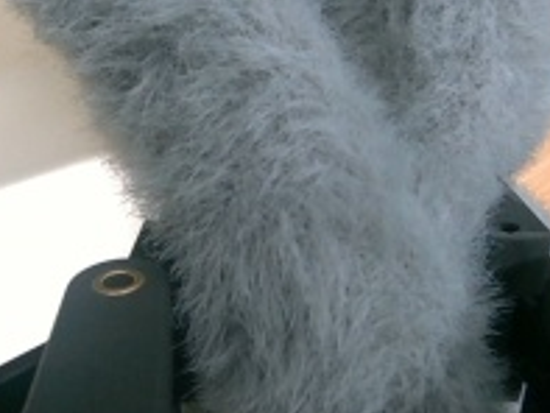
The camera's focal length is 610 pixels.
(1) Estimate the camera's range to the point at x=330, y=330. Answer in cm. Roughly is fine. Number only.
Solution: 7
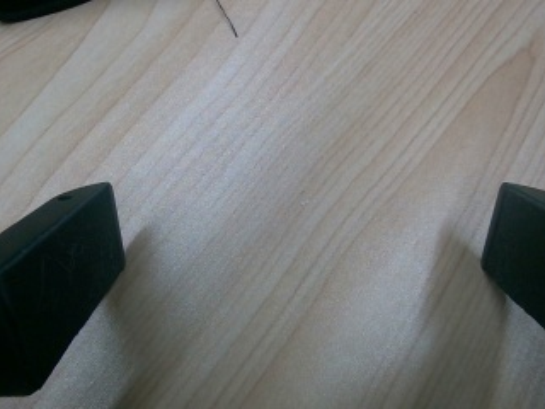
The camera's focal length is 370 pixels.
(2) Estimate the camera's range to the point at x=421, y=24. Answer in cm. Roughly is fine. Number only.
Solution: 13
